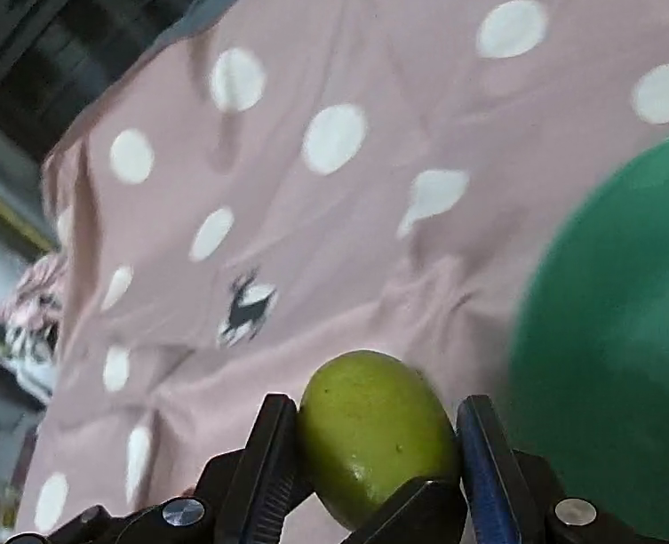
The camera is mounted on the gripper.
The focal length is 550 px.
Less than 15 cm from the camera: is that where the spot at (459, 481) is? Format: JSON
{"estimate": true}
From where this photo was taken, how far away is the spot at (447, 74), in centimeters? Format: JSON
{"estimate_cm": 40.8}
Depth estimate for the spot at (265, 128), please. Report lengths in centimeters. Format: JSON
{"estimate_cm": 50.4}
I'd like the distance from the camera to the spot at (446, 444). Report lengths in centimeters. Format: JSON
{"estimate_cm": 12.0}
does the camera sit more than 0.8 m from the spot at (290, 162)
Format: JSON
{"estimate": false}
